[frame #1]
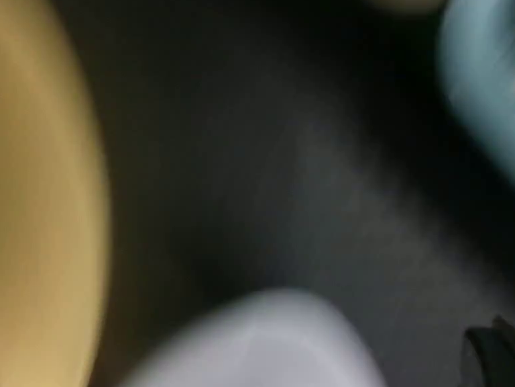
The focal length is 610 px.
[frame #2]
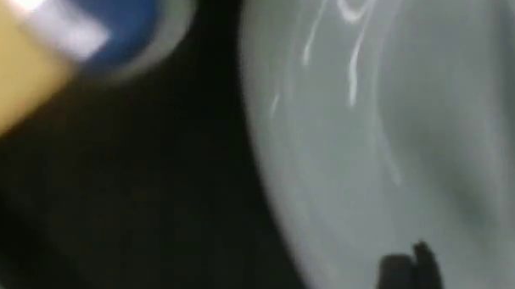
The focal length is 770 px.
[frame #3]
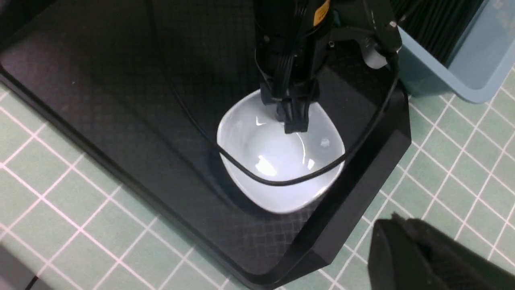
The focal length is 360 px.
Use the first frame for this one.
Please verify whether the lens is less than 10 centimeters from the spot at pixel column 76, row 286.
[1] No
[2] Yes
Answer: 1
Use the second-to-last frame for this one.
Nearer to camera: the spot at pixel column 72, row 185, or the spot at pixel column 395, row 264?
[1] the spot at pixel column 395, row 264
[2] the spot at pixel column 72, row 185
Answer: 1
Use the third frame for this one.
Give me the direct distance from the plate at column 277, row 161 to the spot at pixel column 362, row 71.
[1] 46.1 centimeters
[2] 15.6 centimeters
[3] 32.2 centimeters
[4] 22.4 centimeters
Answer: 2
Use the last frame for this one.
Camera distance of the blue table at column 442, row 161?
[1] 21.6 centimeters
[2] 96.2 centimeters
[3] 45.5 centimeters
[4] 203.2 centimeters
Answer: 3
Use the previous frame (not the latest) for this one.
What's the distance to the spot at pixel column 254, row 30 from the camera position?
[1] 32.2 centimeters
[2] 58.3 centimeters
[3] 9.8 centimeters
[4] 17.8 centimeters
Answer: 4
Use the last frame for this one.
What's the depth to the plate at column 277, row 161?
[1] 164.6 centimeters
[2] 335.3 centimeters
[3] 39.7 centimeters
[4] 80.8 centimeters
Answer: 3
